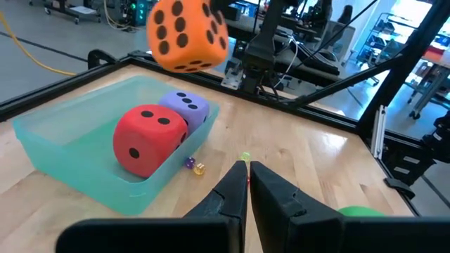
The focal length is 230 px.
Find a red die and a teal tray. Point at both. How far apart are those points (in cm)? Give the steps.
Red die: pixel (150, 132), depth: about 29.5 cm
Teal tray: pixel (65, 132), depth: about 35.3 cm
Gap across the image: about 15.5 cm
Depth gap = 35.3 - 29.5 = 5.8 cm
Total distance = sqrt(gap across the image^2 + depth gap^2) = sqrt(15.5^2 + 5.8^2) = 16.5 cm
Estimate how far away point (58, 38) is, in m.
3.052
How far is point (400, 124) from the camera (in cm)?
330.5
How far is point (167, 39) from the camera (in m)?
0.258
